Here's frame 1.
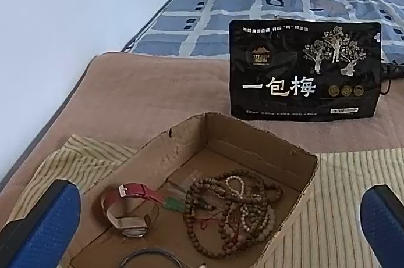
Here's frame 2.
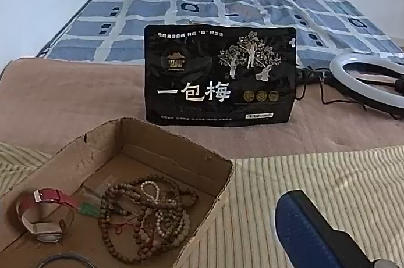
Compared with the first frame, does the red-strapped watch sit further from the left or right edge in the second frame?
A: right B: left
A: right
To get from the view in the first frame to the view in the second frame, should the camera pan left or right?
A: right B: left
A: right
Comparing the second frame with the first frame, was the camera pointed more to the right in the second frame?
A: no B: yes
B: yes
